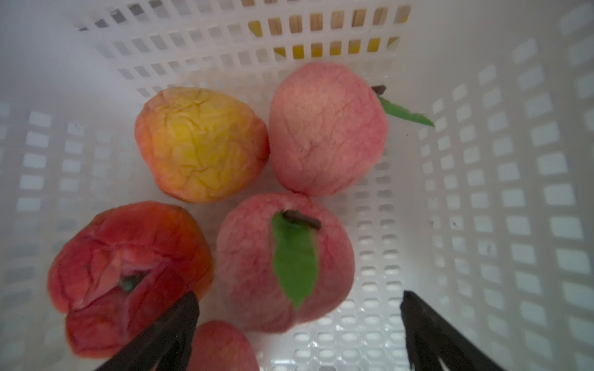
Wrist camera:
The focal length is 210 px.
hand lateral shift for the peach at [329, 120]:
Right by 0.5 inches
the white basket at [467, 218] horizontal side vs hand:
Right
fingertip plane to the white basket:
1.1 inches
forward distance from fingertips along the gripper's pointing direction to the peach at [329, 120]:
1.2 inches
